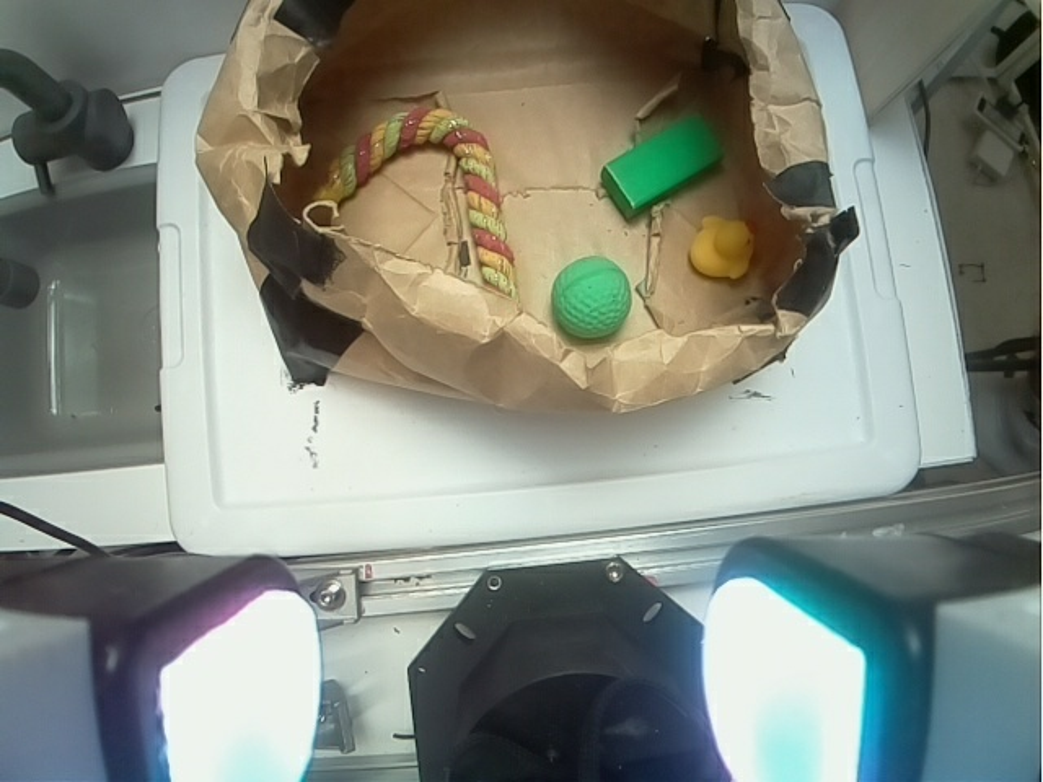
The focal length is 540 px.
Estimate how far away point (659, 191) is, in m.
0.28
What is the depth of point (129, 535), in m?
0.31
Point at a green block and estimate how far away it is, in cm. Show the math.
Pixel: (660, 163)
Edges: (610, 196), (714, 135)
Size in pixels = √((714 − 610)² + (196 − 135)²) = 121 px
True size ≈ 6.7 cm
Depth = focal length × true size / size in pixels = 540 × 6.7 / 121 = 29.9 cm
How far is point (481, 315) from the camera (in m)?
0.18
